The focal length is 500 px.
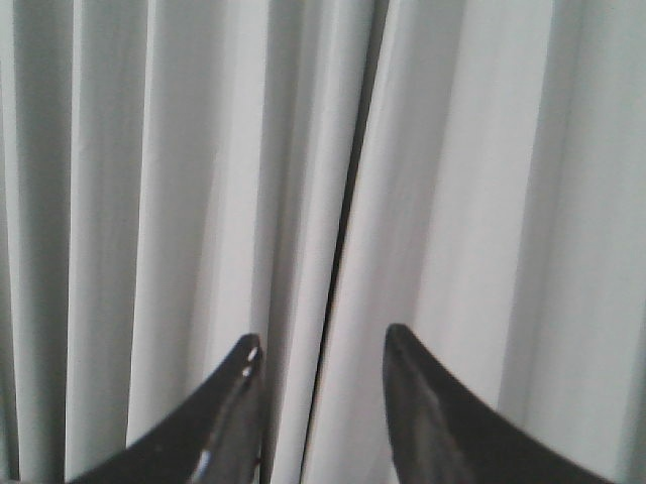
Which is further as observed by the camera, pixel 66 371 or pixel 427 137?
pixel 66 371

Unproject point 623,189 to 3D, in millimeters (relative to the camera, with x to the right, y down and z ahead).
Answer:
(367, -50, 606)

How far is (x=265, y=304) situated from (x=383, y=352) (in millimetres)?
169

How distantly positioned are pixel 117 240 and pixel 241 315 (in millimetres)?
198

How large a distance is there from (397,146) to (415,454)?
54.1 cm

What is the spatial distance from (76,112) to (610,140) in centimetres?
64.9

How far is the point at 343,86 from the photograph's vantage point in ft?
1.93

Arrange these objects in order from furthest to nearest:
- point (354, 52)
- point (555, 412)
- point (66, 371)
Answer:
point (66, 371)
point (555, 412)
point (354, 52)

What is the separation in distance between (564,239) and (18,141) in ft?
2.31

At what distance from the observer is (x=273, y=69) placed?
59.1 centimetres

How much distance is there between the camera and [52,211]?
2.208ft

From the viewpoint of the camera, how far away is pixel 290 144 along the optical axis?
632 mm

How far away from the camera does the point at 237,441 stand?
8.3cm

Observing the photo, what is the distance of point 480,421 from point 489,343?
23.17 inches

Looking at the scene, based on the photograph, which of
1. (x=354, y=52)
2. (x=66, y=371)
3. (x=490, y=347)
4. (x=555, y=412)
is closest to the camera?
(x=354, y=52)

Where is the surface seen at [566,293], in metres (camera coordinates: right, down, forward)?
(0.321, 0.083, 0.650)

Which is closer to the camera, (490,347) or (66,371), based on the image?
(490,347)

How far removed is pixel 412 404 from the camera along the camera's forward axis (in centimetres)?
8.8

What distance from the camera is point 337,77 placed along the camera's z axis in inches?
23.01

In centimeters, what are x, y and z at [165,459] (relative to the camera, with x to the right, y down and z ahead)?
(-2.1, 3.0, 6.7)

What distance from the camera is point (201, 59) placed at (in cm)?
61.7

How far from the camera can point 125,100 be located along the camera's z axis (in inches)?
24.89

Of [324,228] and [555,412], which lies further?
[555,412]
